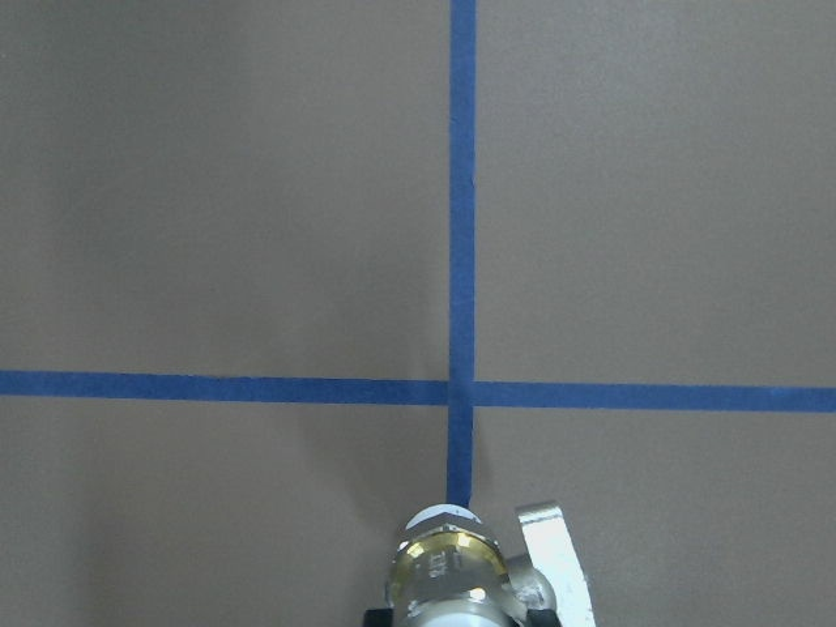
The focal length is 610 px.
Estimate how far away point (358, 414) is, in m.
0.241
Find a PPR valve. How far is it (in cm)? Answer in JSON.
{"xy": [451, 578], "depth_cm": 17.1}
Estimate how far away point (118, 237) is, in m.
0.238
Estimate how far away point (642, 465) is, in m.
0.242
